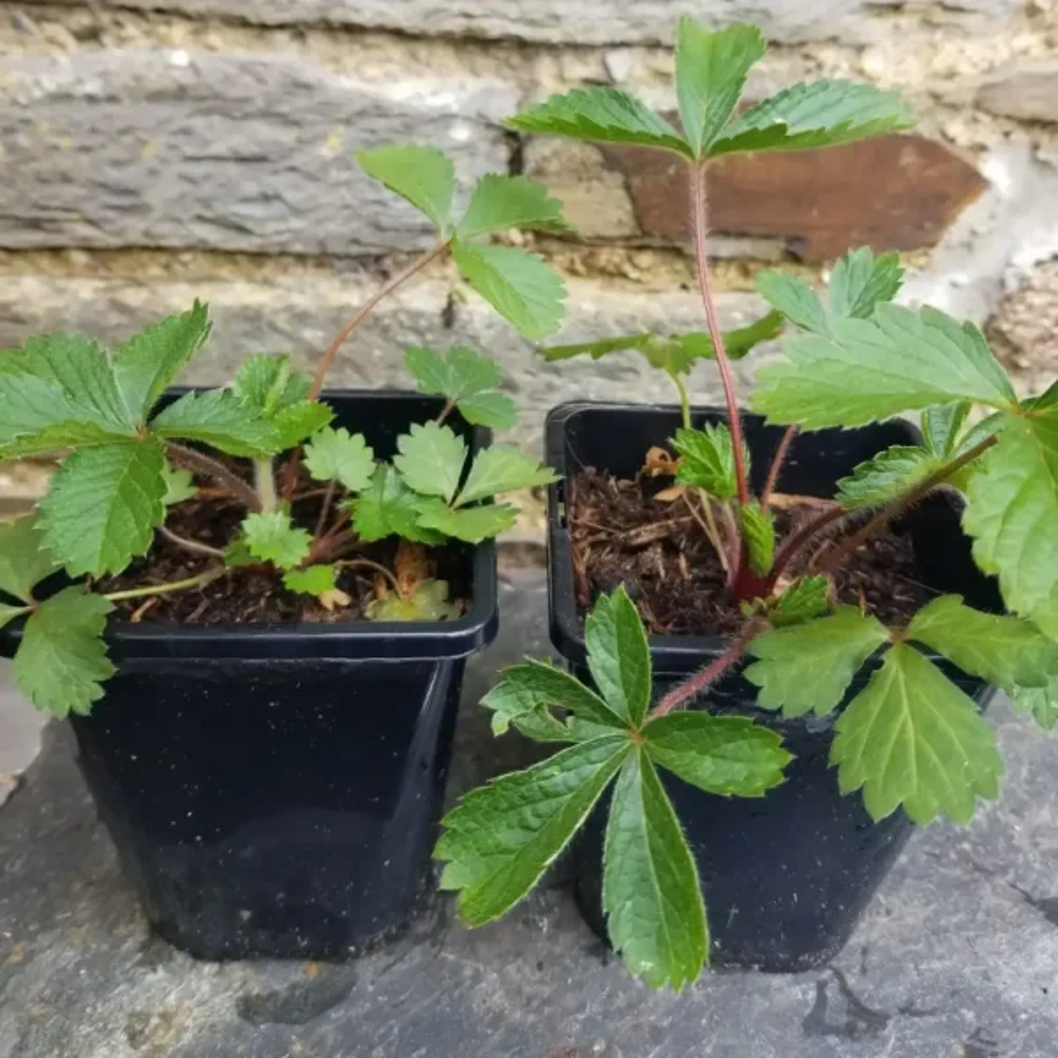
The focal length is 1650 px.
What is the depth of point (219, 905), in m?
0.387
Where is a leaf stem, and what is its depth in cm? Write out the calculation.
Pixel: (214, 473)
Edge pixels: (166, 443), (260, 501)
Apparent size = √((260 - 166)² + (501 - 443)²) = 110 px
Physical size ≈ 2.4 cm
Depth = focal length × physical size / apparent size = 1650 × 2.4 / 110 = 36.0 cm
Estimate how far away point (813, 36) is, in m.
0.416
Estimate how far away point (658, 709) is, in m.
0.327
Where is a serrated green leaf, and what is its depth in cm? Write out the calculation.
Pixel: (879, 369)
Edge pixels: (759, 387), (991, 355)
Apparent size = √((991 - 759)² + (387 - 355)²) = 234 px
Physical size ≈ 4.3 cm
Depth = focal length × physical size / apparent size = 1650 × 4.3 / 234 = 30.3 cm
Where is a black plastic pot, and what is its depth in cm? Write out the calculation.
Pixel: (806, 817)
Edge pixels: (711, 409), (796, 970)
Apparent size = √((796 - 711)² + (970 - 409)²) = 567 px
Physical size ≈ 13.2 cm
Depth = focal length × physical size / apparent size = 1650 × 13.2 / 567 = 38.4 cm
